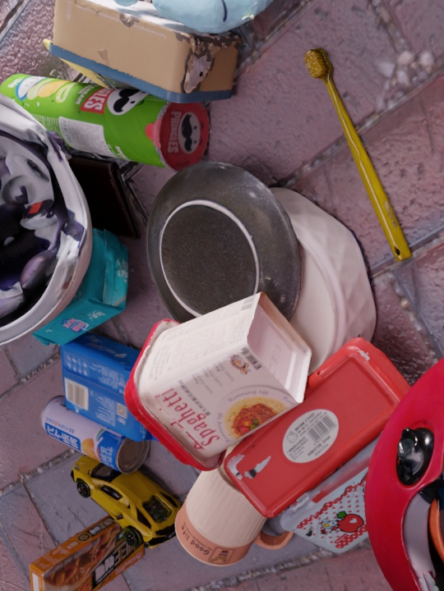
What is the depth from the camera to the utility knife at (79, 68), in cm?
73.6
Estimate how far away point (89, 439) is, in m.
0.866
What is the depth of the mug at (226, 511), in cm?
76.9
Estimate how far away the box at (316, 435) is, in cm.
65.9
